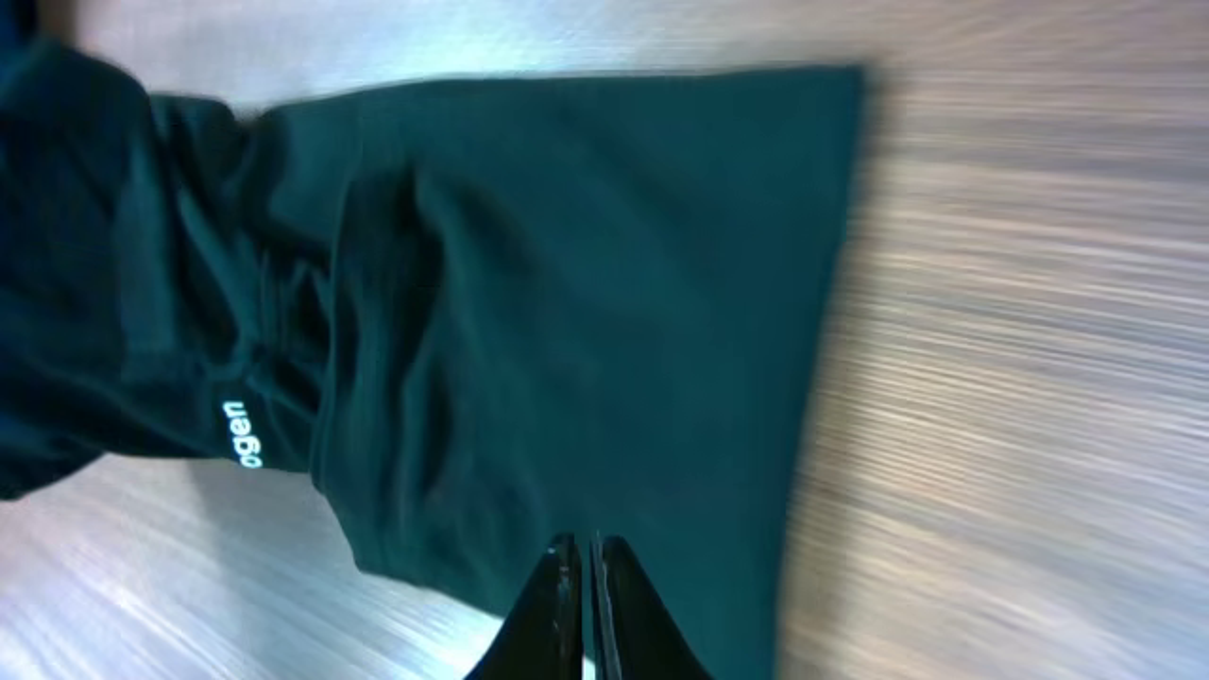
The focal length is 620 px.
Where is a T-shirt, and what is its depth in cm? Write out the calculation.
Location: (446, 293)
Edge pixels: (416, 582), (431, 84)
Size in pixels = √((431 - 416)² + (582 - 84)²) = 498 px
Real size ≈ 20.5 cm
Distance = focal length · real size / size in pixels = 620 · 20.5 / 498 = 25.5 cm
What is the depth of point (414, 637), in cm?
26.6
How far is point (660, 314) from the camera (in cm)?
20.3
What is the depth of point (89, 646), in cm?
40.0
